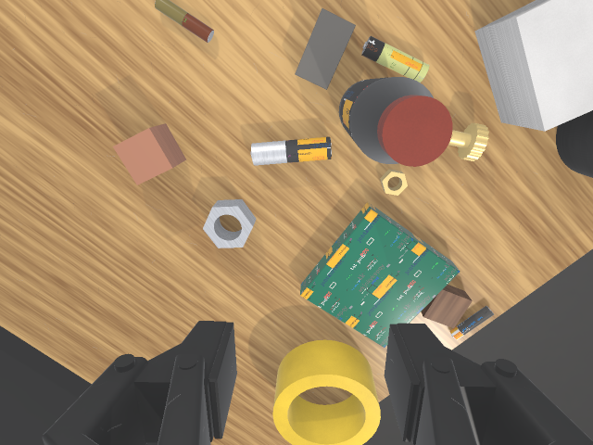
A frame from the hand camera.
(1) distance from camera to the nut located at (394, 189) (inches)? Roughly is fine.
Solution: 12 in
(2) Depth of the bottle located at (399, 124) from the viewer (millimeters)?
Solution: 155 mm
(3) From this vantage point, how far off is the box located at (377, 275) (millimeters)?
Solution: 323 mm
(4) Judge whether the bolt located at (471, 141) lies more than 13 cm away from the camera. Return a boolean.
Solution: true
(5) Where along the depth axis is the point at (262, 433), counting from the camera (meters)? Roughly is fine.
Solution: 0.43 m
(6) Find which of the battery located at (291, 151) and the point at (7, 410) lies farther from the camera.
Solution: the point at (7, 410)
